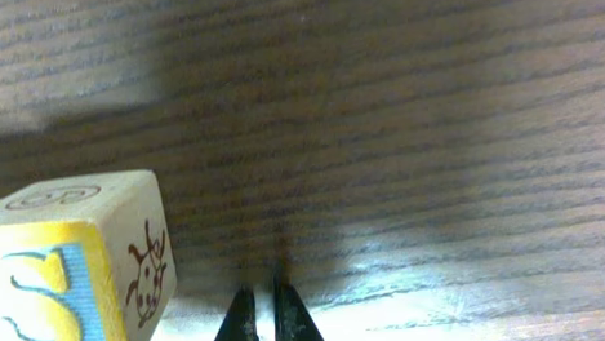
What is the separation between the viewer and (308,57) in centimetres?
8.6

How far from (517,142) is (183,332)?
0.285 feet

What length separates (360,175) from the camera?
9.2 cm

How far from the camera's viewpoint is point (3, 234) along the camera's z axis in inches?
2.37

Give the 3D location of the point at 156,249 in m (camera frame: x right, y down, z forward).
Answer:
(-0.030, 0.016, 0.084)

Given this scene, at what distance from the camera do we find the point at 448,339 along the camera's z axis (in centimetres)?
10.3

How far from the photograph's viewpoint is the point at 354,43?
0.280 ft

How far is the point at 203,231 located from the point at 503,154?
6.7cm

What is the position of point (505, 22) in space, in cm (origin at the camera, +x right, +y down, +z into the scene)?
(3.9, -2.9, 8.6)

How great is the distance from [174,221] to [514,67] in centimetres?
7.8

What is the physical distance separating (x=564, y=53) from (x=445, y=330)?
0.07 metres

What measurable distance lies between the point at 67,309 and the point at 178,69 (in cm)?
5.0

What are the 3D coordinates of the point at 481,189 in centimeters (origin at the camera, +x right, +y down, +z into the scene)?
(3.8, 0.4, 9.4)

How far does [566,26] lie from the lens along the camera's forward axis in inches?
3.40

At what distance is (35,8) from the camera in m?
0.08

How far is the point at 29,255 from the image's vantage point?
0.06 meters

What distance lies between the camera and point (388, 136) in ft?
0.30

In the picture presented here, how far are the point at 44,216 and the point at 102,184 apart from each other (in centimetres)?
1.8
